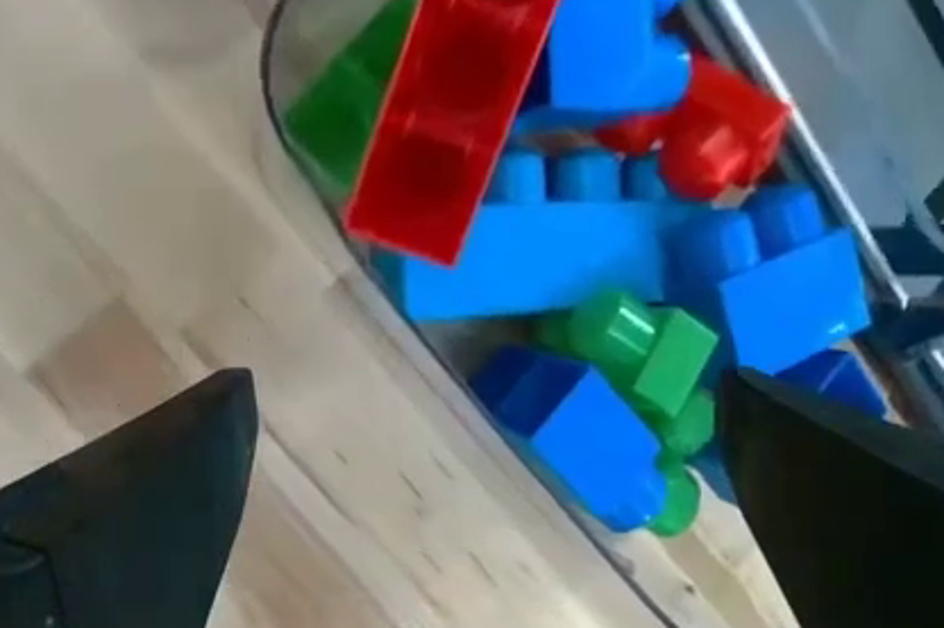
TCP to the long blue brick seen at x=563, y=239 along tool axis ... 153 mm.
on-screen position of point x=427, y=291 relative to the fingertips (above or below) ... Above.
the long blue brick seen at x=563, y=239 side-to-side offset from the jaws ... Right 38 mm.
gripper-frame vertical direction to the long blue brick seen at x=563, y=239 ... Down.
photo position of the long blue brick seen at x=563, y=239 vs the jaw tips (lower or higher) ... Higher.
